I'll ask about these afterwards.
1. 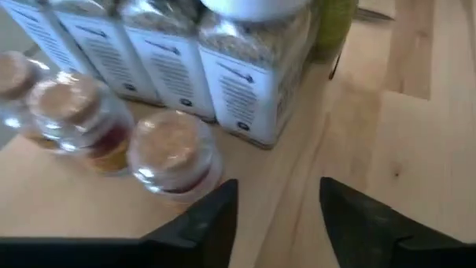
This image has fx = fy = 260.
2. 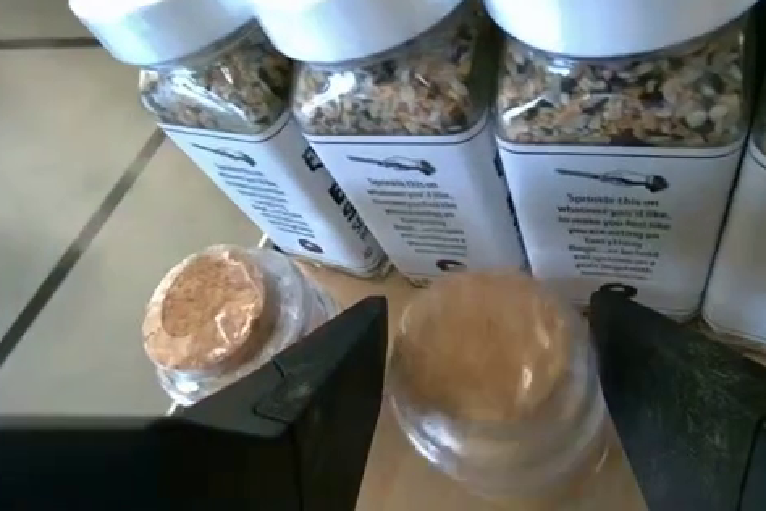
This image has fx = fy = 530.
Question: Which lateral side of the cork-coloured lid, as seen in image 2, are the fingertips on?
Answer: Right.

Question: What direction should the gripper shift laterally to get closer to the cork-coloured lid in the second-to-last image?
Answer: Left.

